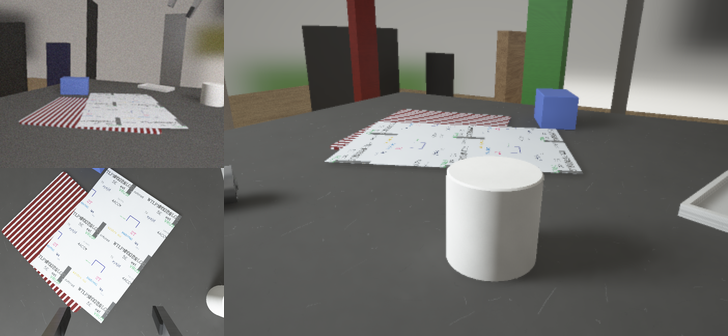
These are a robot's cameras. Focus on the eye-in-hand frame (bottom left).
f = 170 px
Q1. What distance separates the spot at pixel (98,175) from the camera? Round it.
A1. approx. 0.42 metres

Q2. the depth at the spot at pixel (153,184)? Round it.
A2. approx. 0.41 metres

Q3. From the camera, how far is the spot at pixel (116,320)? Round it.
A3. approx. 0.37 metres

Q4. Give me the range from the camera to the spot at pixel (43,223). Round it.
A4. approx. 0.41 metres

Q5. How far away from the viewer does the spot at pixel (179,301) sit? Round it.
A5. approx. 0.36 metres

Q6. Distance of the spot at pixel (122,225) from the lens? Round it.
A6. approx. 0.40 metres

